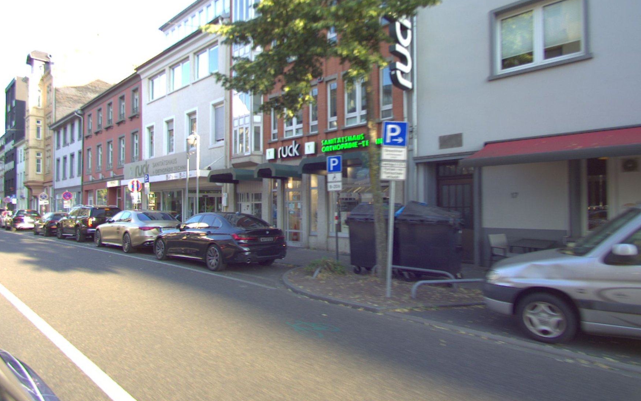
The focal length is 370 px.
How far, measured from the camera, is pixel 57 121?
122 feet

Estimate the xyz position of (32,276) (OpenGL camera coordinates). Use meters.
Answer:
(-6.13, -1.58, -7.77)

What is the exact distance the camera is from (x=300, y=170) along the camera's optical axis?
11.4 m

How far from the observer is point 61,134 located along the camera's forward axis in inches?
1392

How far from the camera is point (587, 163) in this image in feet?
25.8

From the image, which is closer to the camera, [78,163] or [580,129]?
[580,129]

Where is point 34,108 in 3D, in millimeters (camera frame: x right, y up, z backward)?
(-31101, 9728, -39616)

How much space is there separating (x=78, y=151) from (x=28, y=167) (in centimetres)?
1372

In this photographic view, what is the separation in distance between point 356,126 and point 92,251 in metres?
10.7

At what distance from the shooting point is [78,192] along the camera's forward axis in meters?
31.5

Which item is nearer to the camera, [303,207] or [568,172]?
[568,172]

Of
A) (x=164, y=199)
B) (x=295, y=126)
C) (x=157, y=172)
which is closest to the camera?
(x=295, y=126)

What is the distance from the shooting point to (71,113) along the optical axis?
38.0 metres

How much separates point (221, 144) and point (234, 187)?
2247mm

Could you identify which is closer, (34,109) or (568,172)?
(568,172)

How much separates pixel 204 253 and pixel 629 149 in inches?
340

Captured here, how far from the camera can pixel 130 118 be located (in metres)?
23.7

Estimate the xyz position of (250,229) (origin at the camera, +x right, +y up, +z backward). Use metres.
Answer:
(-1.66, -0.66, -8.67)

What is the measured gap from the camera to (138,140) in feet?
75.9

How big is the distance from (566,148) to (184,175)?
576 inches

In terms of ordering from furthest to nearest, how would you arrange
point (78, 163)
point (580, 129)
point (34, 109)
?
1. point (34, 109)
2. point (78, 163)
3. point (580, 129)

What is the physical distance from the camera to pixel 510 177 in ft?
28.5

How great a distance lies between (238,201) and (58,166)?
1203 inches
